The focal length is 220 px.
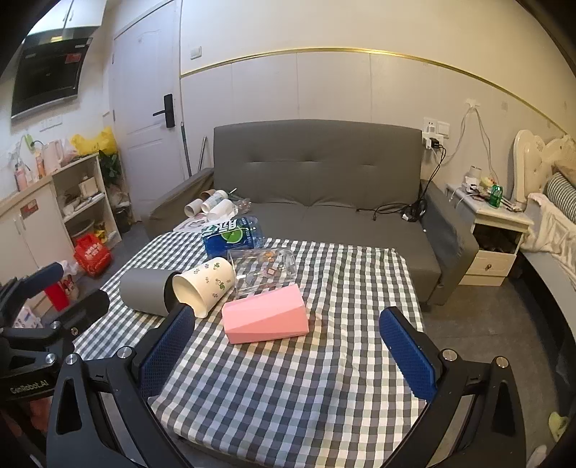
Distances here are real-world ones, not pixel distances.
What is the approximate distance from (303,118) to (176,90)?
0.932 metres

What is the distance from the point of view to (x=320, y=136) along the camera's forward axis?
3.371 feet

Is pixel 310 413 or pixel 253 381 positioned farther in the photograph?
pixel 253 381

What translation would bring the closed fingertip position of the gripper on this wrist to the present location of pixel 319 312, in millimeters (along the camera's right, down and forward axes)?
(43, 63, 171)

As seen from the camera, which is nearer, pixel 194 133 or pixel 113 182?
pixel 194 133

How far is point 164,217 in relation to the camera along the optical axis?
94.7cm

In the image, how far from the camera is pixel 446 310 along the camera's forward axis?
830mm

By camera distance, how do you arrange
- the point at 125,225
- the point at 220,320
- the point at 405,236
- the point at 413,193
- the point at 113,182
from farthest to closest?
the point at 125,225 → the point at 113,182 → the point at 413,193 → the point at 405,236 → the point at 220,320

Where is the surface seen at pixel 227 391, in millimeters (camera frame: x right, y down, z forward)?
(-68, 167, 201)

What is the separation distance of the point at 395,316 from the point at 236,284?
11.67 inches

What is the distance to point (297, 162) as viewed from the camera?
1.104 m

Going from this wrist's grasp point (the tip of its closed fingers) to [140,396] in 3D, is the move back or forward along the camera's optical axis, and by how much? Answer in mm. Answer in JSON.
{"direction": "back", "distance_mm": 87}

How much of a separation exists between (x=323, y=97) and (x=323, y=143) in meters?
0.275

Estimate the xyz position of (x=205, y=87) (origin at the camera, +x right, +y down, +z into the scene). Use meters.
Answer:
(-0.523, -0.979, 1.086)

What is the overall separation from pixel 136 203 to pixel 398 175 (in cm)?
214.2

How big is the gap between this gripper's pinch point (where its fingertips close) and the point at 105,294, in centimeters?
12.5

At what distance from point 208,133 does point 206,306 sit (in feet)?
4.327

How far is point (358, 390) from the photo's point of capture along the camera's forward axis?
0.196 m

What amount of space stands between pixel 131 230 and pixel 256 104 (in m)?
1.606

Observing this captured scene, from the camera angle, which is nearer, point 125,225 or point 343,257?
point 343,257

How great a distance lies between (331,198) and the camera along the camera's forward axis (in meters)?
1.120

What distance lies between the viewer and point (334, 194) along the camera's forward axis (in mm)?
1108

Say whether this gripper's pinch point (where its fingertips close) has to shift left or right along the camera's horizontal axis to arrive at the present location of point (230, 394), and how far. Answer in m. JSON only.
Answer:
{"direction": "left", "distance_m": 0.065}

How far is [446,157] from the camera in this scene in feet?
3.136

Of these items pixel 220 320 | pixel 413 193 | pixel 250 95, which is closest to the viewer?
pixel 220 320

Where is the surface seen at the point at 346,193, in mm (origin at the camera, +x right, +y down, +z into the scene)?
(295, -249, 1090)

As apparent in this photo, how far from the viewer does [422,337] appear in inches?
2.84
